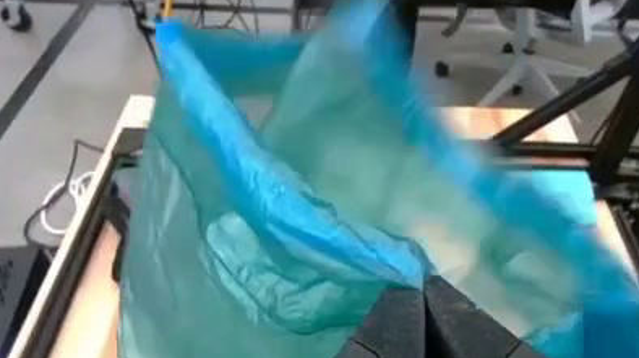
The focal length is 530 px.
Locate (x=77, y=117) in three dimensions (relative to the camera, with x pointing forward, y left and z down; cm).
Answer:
(218.3, 93.6, -23.6)

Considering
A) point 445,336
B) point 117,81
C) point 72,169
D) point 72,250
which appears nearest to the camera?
point 445,336

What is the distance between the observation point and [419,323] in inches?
3.09

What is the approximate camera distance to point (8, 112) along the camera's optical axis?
7.211 feet

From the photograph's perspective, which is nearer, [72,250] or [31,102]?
[72,250]

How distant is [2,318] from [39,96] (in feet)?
5.418

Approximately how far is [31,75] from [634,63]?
2.378 meters

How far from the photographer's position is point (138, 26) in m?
2.575

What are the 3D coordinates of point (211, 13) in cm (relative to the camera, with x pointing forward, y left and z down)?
(252.8, 48.4, -75.5)

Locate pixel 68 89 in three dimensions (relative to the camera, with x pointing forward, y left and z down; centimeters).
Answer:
(230.4, 101.7, -36.2)

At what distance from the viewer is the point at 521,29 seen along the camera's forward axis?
172.9 centimetres

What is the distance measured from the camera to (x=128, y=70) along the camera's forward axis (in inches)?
94.98

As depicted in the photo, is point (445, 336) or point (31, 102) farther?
point (31, 102)

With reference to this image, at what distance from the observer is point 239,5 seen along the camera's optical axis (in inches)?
100.40

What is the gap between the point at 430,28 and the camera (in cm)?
252.1

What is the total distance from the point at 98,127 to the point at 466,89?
146.7 cm

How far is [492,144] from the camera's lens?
756 millimetres

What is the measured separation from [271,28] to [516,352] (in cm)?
249.4

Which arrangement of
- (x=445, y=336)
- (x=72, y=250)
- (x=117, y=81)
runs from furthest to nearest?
1. (x=117, y=81)
2. (x=72, y=250)
3. (x=445, y=336)

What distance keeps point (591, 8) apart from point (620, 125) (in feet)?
3.657

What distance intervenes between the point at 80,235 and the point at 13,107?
179.3 centimetres

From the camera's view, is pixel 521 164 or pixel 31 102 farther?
pixel 31 102

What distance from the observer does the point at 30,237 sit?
1733 millimetres
